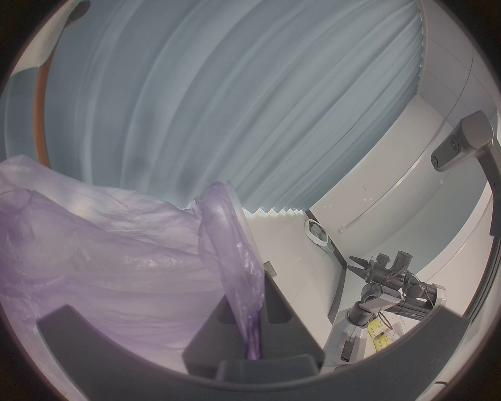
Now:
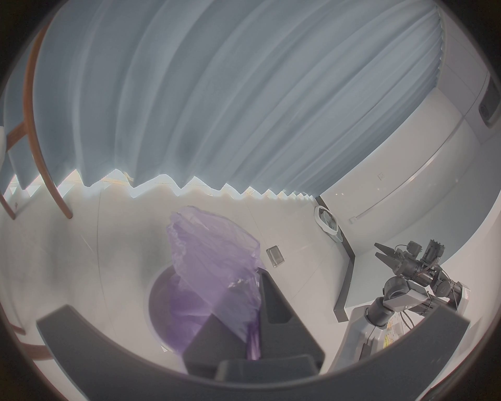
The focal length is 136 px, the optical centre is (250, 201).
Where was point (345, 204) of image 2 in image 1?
[333, 216]
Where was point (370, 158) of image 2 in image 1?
[354, 170]
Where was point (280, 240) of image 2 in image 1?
[272, 255]
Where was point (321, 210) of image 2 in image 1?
[311, 223]
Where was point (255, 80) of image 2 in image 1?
[243, 121]
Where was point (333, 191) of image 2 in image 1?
[322, 204]
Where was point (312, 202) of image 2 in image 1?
[302, 216]
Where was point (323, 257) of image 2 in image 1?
[314, 268]
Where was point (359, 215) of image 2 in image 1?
[347, 225]
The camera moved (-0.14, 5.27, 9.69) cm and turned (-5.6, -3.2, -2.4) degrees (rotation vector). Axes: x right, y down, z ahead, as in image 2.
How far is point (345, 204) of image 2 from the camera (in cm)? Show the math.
Match in image 1: (333, 216)
Lens distortion: too large to triangulate
Depth ≈ 174.4 cm
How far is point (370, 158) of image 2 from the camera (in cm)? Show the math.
Match in image 1: (354, 170)
Lens distortion: too large to triangulate
Depth ≈ 144.2 cm
